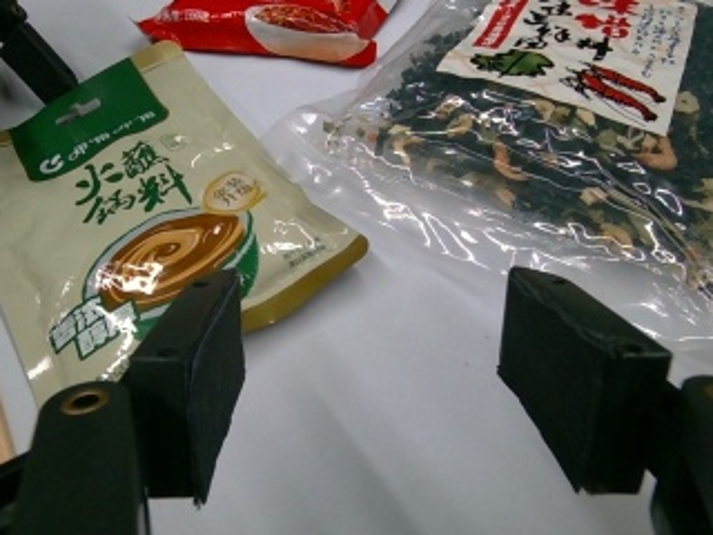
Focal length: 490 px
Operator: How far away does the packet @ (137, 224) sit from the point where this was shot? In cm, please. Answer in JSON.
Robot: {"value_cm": 19.3}
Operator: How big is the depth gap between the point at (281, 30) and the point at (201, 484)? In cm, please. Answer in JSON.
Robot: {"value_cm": 19.8}
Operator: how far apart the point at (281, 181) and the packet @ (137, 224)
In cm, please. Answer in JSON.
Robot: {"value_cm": 6.3}
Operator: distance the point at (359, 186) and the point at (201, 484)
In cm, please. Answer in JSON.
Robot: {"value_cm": 15.1}
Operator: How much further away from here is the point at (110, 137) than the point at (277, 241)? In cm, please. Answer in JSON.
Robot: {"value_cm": 4.4}
